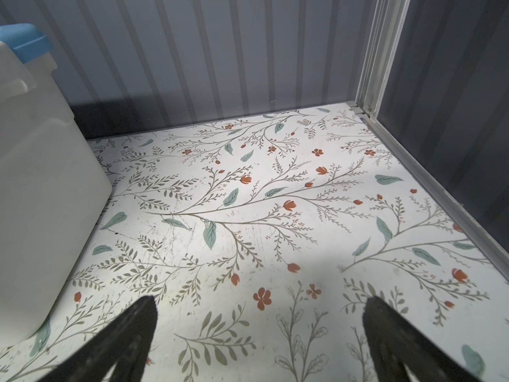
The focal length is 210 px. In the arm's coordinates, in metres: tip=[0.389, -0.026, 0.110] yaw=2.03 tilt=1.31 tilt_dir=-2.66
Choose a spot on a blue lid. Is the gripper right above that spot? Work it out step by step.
Blue lid: at (28, 43)
Where the gripper would land: (267, 362)
Error right in the image: about -0.191 m
Error up in the image: about 0.176 m
Image right, in the arm's axes = (cos(yaw), sin(yaw)) = (cos(2.03), sin(2.03)) = (-0.443, 0.896)
Image up, in the arm's axes = (-sin(yaw), cos(yaw)) = (-0.896, -0.443)
Move = error right * image right + error up * image up = -0.191 * (-0.443, 0.896) + 0.176 * (-0.896, -0.443) = (-0.073, -0.249) m
New position = tip + move = (0.389, -0.026) + (-0.073, -0.249) = (0.316, -0.275) m
Distance to move = sqrt((-0.073)^2 + (-0.249)^2) = 0.259 m
Lined up (within 0.02 m)? 0.259 >= 0.02, so no
